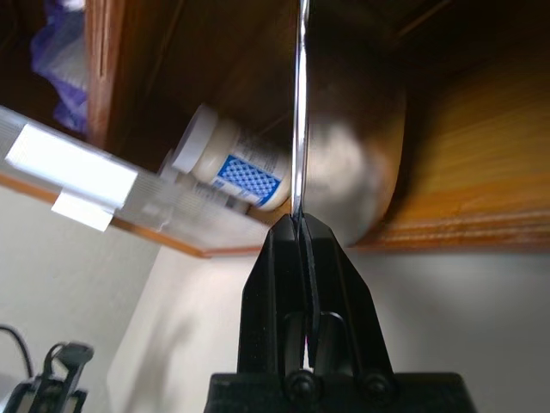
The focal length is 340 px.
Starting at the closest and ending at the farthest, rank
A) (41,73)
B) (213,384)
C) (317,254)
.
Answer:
(213,384), (317,254), (41,73)

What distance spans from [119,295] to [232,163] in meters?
0.803

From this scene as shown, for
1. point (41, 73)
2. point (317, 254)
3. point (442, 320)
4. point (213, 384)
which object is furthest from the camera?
point (41, 73)

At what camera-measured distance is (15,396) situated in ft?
1.068

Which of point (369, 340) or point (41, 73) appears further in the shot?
point (41, 73)

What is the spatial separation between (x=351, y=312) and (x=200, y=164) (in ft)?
0.747

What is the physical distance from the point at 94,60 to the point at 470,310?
186 millimetres

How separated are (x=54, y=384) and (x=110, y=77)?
1.147 ft

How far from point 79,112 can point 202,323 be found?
26.2cm

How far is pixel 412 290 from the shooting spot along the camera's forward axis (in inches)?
6.34

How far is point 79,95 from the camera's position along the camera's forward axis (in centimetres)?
25.7

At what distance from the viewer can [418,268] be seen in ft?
0.530

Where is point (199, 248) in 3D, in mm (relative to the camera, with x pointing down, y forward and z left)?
(59, 470, 97)

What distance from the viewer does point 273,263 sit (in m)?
0.080

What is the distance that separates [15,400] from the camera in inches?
12.74

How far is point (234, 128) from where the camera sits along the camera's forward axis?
0.288 meters

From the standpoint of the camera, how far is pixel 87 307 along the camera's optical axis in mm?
892

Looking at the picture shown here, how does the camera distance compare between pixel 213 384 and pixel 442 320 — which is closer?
pixel 213 384

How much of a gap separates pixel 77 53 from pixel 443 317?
0.294m

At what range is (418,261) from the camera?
163 millimetres

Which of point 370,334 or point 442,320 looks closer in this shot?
point 370,334

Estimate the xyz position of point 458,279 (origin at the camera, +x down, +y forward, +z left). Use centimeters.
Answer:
(3.2, 14.5, -8.1)

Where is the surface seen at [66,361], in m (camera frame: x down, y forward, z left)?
(0.157, 0.337, 0.204)
